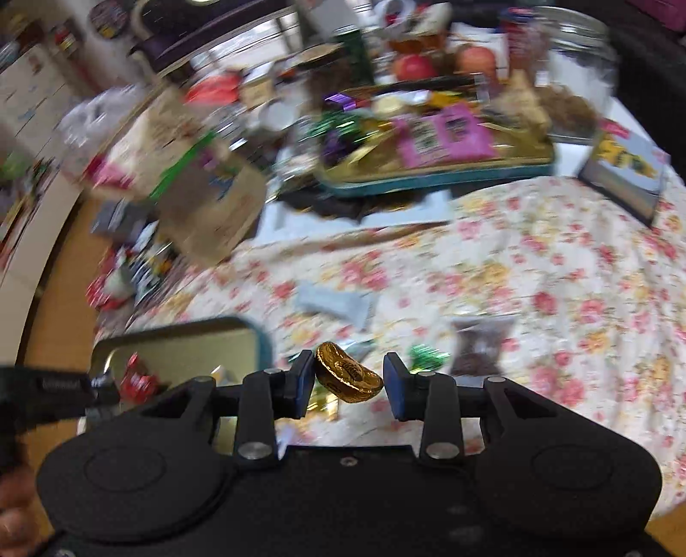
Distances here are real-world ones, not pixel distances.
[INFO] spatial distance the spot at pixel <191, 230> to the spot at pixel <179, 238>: 1.9 cm.
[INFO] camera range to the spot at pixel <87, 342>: 85.5 cm.
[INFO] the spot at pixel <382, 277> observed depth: 32.0 cm.
